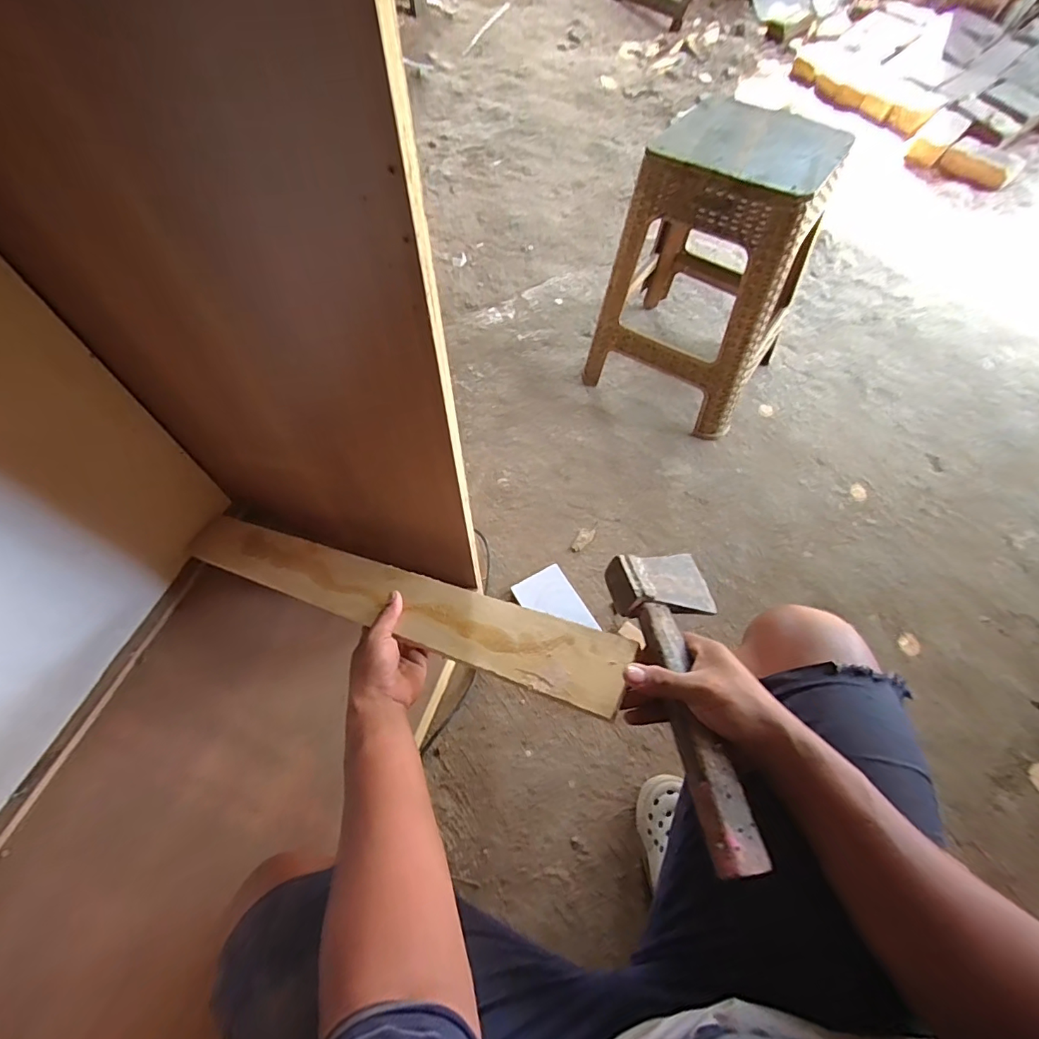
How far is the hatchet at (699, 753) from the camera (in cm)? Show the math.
Edge pixels: (646, 557), (766, 873)
Actual span ≈ 30.9 cm
Span in pixels = √((766 − 646)² + (873 − 557)²) = 338 px
Focal length ≈ 500 px
Depth = focal length × actual span / span in pixels = 500 × 30.9 / 338 = 45.7 cm
